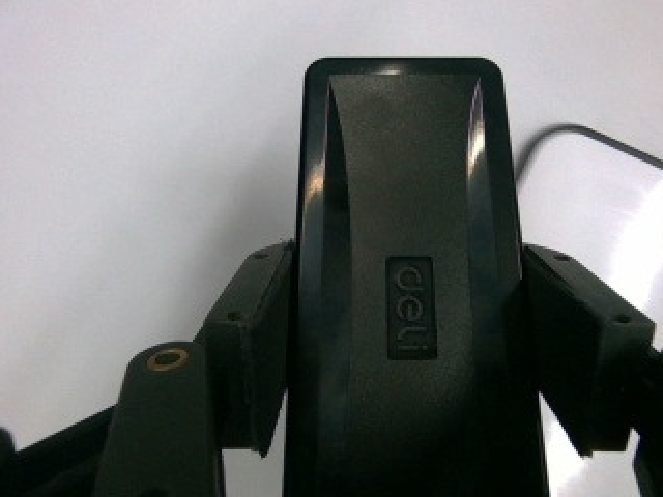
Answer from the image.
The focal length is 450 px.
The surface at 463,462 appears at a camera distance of 7.4 cm.
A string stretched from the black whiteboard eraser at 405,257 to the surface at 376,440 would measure 3.2 cm.
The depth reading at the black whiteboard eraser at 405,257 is 8.2 cm.
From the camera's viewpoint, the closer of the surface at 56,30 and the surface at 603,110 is the surface at 603,110.
